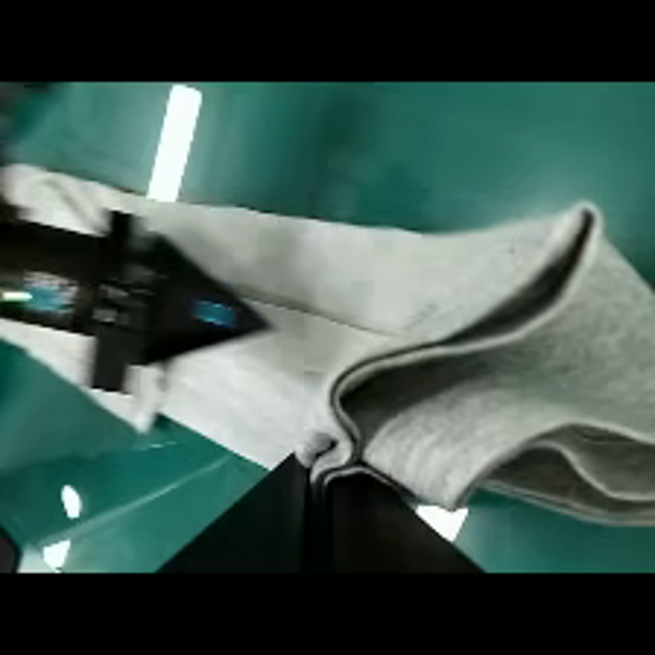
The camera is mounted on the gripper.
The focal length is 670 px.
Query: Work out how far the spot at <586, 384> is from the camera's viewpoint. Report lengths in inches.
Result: approx. 11.7 in
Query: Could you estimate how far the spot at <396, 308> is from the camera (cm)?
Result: approx. 35.0 cm
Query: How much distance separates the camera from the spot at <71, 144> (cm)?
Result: approx. 54.5 cm
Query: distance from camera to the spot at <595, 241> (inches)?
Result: approx. 11.7 in
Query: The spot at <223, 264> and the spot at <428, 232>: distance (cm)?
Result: approx. 13.1 cm
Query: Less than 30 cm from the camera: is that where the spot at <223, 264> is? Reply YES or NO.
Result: NO
